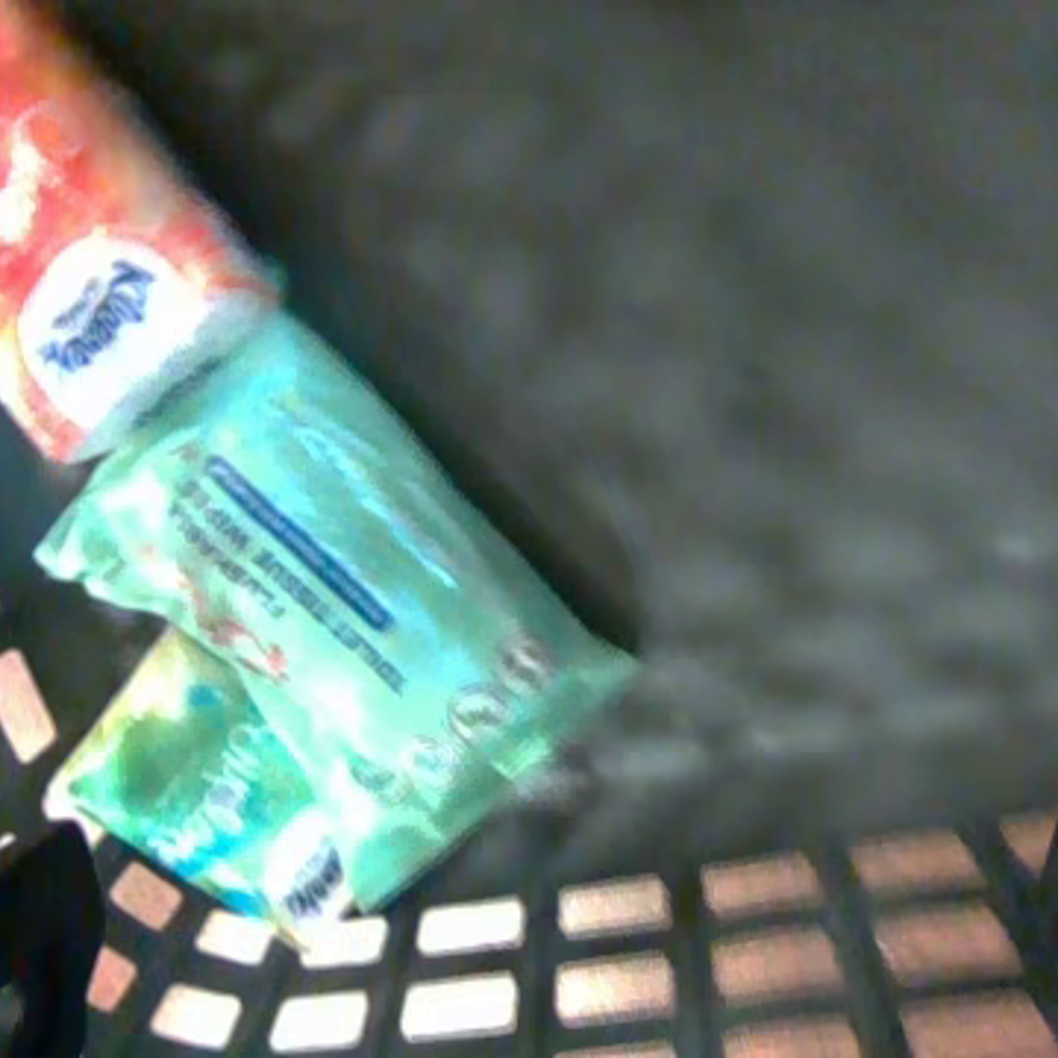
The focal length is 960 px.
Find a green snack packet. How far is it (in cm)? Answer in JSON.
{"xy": [271, 524], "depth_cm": 20.0}
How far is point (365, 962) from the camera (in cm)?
23.4
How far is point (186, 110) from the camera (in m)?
0.196
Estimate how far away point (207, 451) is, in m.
0.197
